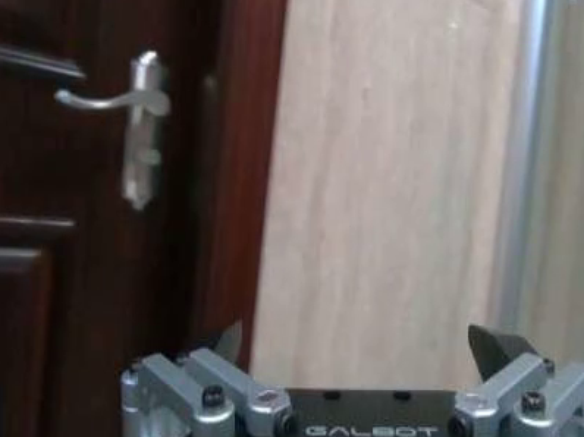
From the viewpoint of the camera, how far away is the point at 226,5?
1.799ft

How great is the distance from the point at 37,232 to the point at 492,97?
0.720 meters

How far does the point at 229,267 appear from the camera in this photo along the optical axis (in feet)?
1.847

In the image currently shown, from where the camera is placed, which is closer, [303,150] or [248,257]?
[248,257]

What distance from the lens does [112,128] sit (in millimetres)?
588

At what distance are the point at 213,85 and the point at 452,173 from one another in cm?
43.2

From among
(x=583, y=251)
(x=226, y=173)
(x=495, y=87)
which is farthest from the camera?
(x=495, y=87)

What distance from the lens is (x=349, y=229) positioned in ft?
2.221

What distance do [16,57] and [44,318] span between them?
22.3 centimetres

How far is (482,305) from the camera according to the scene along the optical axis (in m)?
0.862

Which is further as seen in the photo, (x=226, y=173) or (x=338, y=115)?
(x=338, y=115)

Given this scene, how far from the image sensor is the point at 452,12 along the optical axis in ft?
2.441

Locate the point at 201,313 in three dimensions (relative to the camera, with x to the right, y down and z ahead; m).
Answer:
(-0.101, 0.080, 0.562)

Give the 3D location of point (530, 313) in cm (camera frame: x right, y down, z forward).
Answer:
(43.1, 12.8, 82.5)

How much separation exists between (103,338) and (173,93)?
24.5cm

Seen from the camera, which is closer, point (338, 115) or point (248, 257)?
point (248, 257)

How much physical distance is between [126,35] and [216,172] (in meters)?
0.175

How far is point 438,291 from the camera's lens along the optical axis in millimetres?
792

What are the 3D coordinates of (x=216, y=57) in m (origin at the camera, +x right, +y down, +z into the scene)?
(-0.086, -0.142, 0.559)

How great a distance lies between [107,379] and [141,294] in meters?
0.087

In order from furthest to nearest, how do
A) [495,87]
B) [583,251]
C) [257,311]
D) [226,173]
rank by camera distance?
1. [495,87]
2. [583,251]
3. [257,311]
4. [226,173]

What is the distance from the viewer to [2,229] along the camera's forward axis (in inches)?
21.52

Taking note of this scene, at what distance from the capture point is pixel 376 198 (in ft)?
2.291
